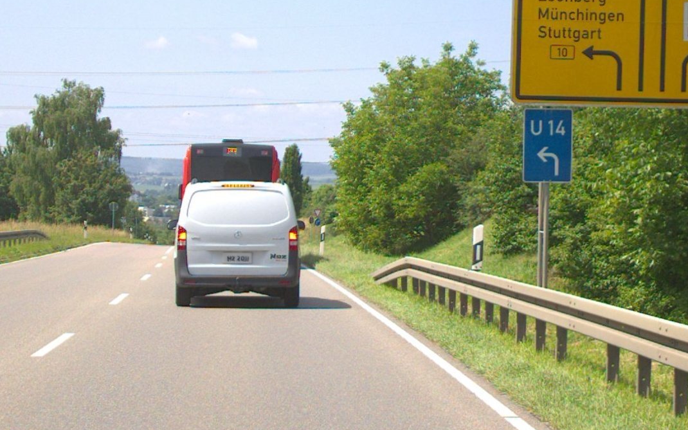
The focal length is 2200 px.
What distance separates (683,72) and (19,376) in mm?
10943

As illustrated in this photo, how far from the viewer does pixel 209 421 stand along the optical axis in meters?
15.2

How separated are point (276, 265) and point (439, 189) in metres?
48.7

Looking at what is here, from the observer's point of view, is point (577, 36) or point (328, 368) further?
point (577, 36)

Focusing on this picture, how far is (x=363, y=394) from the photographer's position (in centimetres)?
1754

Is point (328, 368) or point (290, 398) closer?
point (290, 398)

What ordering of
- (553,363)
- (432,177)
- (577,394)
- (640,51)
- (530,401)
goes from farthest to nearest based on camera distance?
(432,177) → (640,51) → (553,363) → (530,401) → (577,394)

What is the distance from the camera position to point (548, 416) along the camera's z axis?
15.8 metres

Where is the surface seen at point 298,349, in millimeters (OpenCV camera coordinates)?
(-470, 1372, 22484)

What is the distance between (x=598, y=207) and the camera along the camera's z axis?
40109 millimetres

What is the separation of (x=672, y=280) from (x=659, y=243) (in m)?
1.72

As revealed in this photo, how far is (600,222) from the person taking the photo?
3971 cm

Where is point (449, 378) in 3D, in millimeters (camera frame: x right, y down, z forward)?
(914, 1407, 19074)

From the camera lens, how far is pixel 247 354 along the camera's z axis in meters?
21.9

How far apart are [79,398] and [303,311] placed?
13.3 m

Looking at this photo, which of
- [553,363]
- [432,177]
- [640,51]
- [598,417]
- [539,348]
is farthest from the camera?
[432,177]

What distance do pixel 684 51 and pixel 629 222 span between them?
11721 mm

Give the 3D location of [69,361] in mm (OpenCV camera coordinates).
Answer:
(-2592, 1370, 20712)

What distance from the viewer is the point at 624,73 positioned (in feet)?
88.1

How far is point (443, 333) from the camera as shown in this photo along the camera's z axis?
993 inches

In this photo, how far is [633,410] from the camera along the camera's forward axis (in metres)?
15.0

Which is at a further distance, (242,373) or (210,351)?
(210,351)

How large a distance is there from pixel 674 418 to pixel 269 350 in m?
8.29
